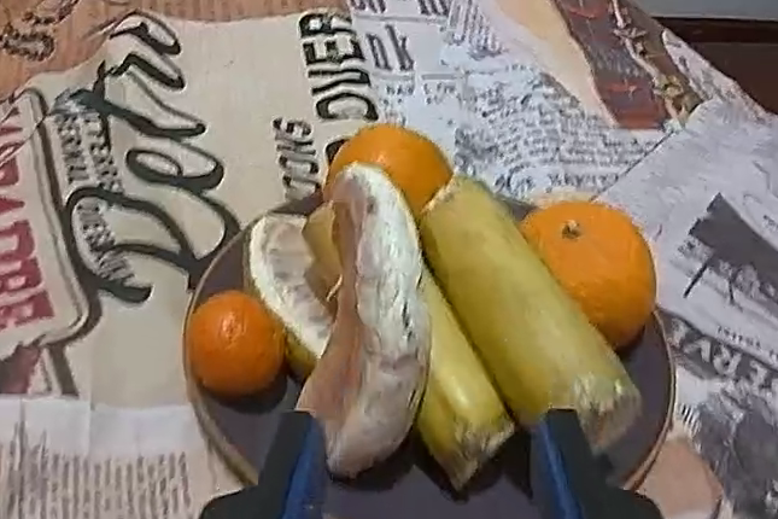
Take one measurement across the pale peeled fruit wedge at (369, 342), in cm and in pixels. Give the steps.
Real size ≈ 9.7 cm
Opposite edges: (350, 476), (392, 183)
Size in pixels = √((392 - 350)² + (476 - 183)²) = 296 px
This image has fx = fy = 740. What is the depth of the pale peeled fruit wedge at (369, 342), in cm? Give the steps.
Depth = focal length × real size / size in pixels = 740 × 9.7 / 296 = 24.2 cm
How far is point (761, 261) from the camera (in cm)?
37.9
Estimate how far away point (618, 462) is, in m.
0.258
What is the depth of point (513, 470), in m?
0.263
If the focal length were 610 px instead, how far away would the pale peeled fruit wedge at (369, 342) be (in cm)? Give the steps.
Depth = focal length × real size / size in pixels = 610 × 9.7 / 296 = 20.0 cm
